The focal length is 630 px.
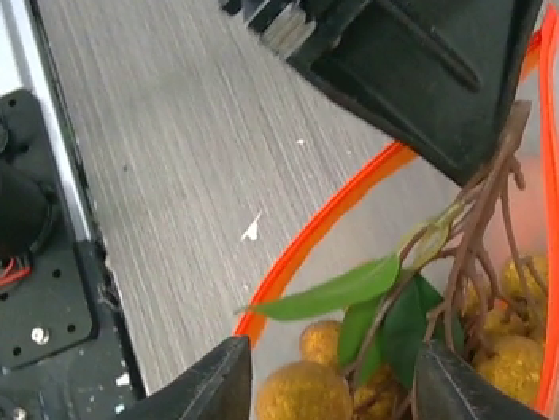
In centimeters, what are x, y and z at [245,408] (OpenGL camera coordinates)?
(-0.7, -4.1, -12.7)

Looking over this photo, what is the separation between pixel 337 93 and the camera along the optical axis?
0.15m

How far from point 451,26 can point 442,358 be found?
0.258 ft

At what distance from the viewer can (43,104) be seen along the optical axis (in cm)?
48.9

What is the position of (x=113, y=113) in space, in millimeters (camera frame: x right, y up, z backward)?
(-119, 68, -476)

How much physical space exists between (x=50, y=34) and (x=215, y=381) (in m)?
0.47

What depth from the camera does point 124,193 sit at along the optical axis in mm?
453

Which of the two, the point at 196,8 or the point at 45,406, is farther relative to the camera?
the point at 196,8

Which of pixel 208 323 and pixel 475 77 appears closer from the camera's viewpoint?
pixel 475 77

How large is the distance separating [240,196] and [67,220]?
122 millimetres

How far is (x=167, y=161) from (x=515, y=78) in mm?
324

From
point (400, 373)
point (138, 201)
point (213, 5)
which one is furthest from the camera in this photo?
point (213, 5)

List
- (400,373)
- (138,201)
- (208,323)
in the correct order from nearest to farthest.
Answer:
(400,373)
(208,323)
(138,201)

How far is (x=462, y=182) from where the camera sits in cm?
18.0

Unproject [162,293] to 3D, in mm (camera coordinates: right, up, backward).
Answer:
(-77, -56, -420)

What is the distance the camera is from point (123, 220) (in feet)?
1.46

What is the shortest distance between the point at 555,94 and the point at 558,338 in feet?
0.22

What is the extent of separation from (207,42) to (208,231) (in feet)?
0.47

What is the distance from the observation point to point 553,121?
16.0cm

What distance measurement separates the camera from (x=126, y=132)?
18.43 inches

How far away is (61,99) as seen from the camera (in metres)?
0.50

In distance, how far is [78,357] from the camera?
1.367ft

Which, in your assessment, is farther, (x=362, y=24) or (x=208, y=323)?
(x=208, y=323)
